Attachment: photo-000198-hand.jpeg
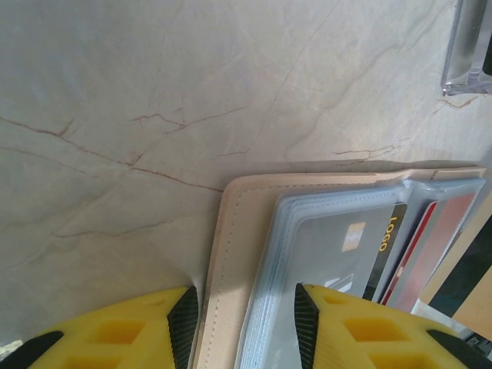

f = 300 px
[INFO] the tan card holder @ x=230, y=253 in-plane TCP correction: left 0.4 cm and up 1.5 cm
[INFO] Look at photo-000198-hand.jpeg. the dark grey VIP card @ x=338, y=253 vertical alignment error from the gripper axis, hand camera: up 0.5 cm
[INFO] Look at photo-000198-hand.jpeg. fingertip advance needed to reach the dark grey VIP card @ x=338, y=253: 1.5 cm
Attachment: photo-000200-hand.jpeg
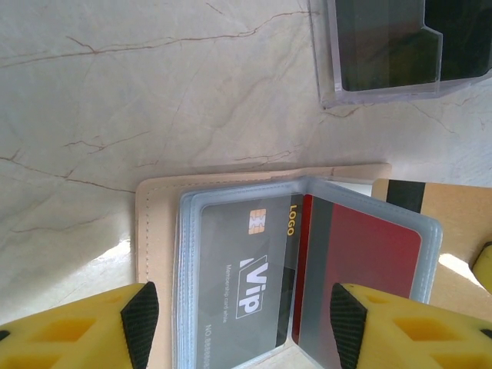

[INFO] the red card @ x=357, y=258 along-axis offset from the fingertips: 3.2 cm
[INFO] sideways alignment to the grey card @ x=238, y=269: left 0.2 cm
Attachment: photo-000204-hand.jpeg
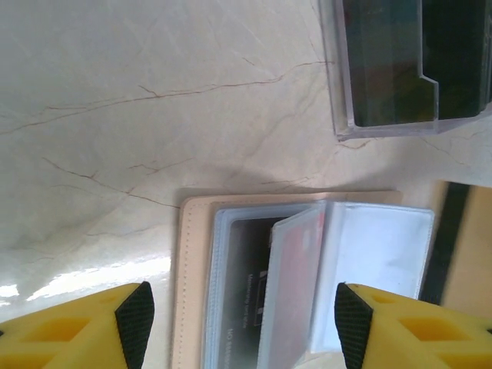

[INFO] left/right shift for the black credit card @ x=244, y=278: right 0.1 cm
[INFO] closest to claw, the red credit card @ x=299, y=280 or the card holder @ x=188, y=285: the card holder
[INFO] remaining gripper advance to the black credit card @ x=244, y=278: 4.5 cm
